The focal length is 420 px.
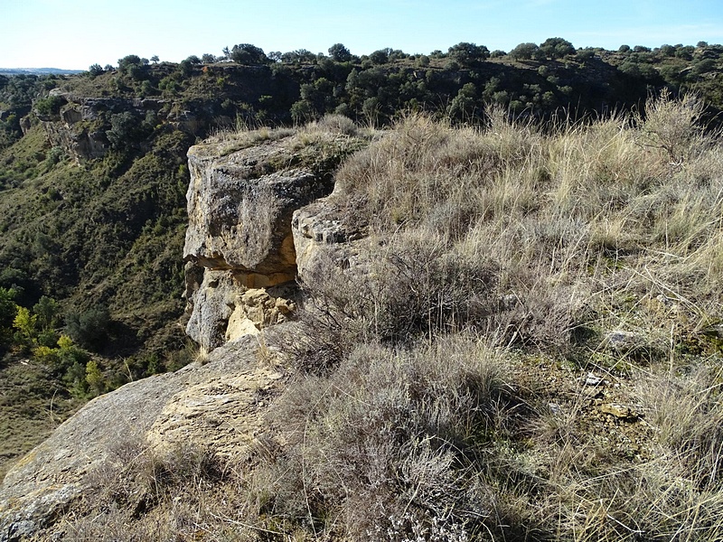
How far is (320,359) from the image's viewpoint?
2715 millimetres

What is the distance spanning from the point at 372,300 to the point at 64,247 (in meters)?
32.6

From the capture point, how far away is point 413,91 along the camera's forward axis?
2784 cm

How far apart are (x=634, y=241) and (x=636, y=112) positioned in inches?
121

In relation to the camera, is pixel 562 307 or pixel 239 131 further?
pixel 239 131

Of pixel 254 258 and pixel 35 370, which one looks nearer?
pixel 254 258

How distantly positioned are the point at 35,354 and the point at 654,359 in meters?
29.7

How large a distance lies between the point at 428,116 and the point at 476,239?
3.79 metres

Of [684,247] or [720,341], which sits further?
[684,247]

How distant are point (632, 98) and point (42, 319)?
122ft

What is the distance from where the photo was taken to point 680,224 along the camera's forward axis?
304cm

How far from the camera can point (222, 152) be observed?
7.31 m

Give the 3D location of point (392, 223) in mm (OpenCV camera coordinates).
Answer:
(308, -468, 4121)

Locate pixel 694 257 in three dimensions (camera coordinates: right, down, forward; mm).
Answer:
(2108, -83, 2645)

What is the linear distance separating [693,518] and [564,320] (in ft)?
3.70

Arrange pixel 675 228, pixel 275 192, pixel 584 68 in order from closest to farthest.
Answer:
pixel 675 228, pixel 275 192, pixel 584 68

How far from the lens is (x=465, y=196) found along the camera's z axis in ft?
13.6

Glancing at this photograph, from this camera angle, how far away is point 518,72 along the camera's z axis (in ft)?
91.6

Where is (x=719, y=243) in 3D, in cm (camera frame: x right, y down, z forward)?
(221, -17, 257)

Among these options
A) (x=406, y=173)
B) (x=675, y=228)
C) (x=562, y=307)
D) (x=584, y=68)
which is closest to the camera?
(x=562, y=307)

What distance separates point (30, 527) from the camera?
218cm

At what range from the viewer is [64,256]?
2803cm

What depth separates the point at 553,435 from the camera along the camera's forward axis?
179 cm
